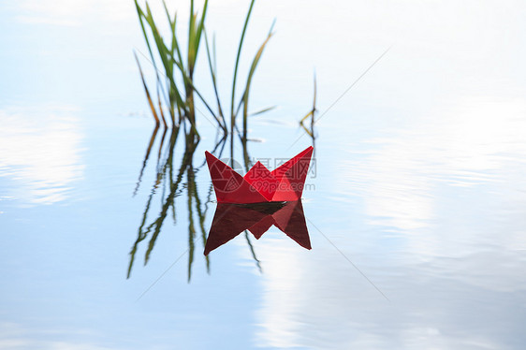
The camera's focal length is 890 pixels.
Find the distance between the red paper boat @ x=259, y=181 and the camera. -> approx. 1.63 m
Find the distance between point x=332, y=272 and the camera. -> approx. 1.36 m
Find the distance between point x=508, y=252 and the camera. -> approx. 1.45 m
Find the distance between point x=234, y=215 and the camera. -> approx. 1.60 m
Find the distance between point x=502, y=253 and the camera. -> approx. 1.44 m
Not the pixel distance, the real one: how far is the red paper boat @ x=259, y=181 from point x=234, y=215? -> approx. 0.09 m
